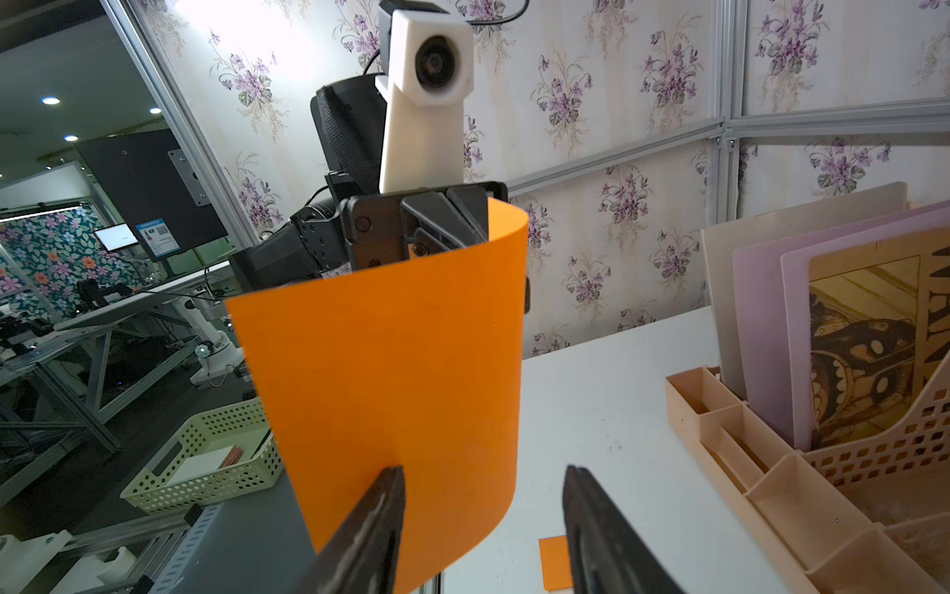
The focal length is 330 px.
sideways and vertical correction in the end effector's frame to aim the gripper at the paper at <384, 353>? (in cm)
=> left 2.5 cm, up 3.6 cm
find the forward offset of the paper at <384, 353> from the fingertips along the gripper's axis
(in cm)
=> about 0.9 cm
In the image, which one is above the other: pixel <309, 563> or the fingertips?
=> the fingertips
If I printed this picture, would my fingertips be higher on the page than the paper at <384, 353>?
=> no
